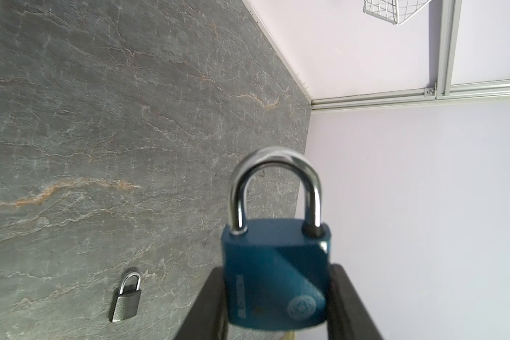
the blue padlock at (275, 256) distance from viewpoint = 3in
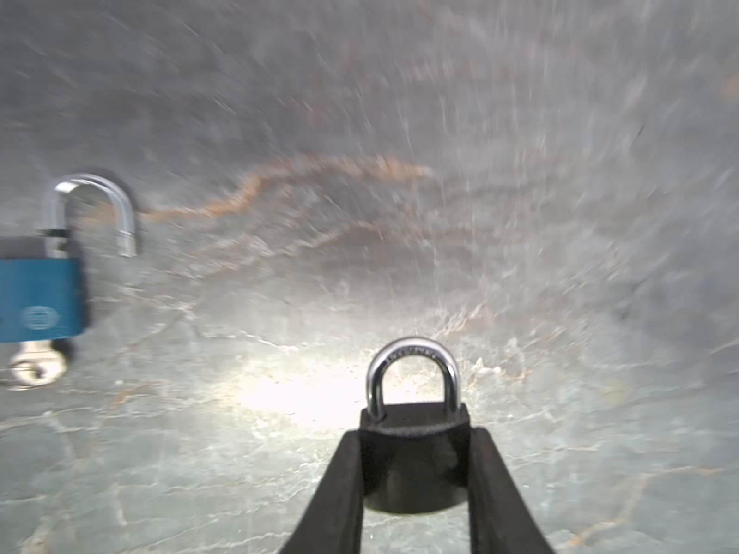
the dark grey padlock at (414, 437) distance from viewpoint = 3in
